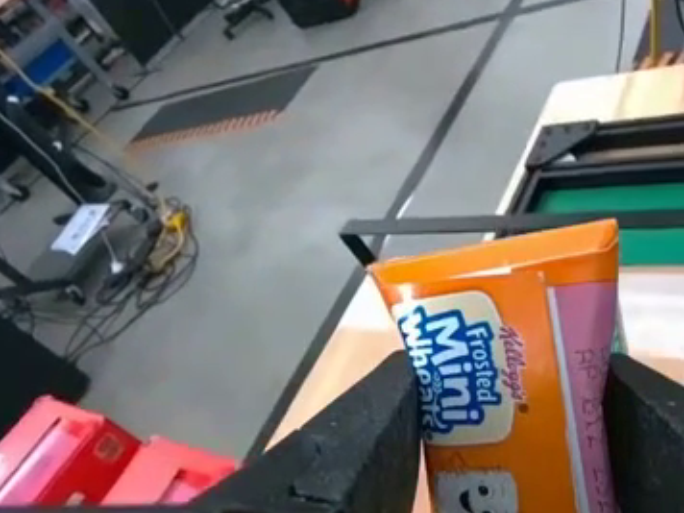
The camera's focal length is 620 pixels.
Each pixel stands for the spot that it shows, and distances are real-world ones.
So how far is the spot at pixel [487, 402] from the spot at pixel [73, 252]?
=> approx. 3.29 meters
I'm wondering how far the spot at pixel [43, 39] is from the spot at pixel [494, 262].
=> approx. 5.34 meters
How far is the spot at pixel [487, 402] from where the picture was taken?
=> approx. 0.09 meters
